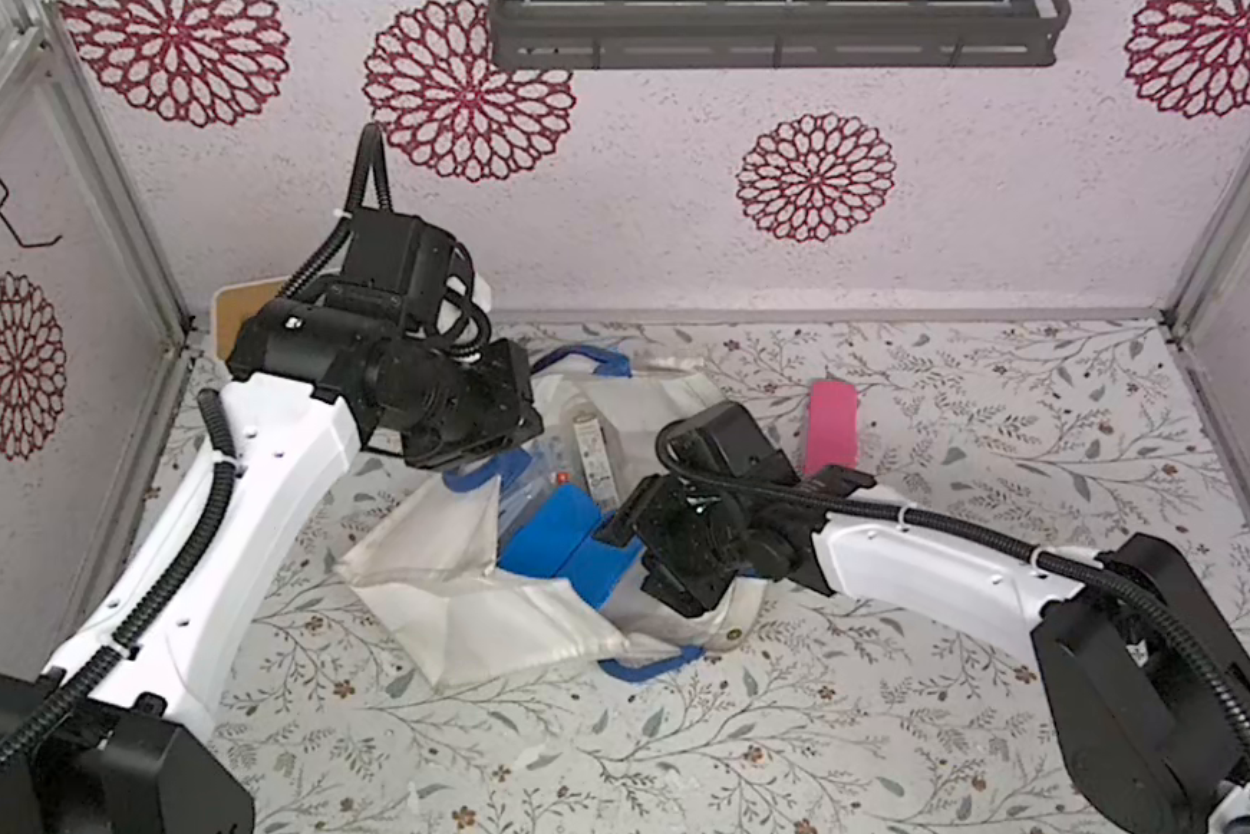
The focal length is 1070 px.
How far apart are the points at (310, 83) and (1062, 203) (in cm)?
80.2
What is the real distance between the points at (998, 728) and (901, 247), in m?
0.55
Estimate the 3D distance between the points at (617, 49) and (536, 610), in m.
0.47
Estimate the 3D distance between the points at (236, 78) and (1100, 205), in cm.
91.5
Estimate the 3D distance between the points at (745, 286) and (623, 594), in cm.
46.7
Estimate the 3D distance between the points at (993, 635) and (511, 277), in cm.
79.9
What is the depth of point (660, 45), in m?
0.91
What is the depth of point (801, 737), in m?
0.92
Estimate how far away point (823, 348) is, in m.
1.22
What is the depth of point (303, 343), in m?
0.56
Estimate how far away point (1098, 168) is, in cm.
114.0
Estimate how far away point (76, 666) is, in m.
0.45
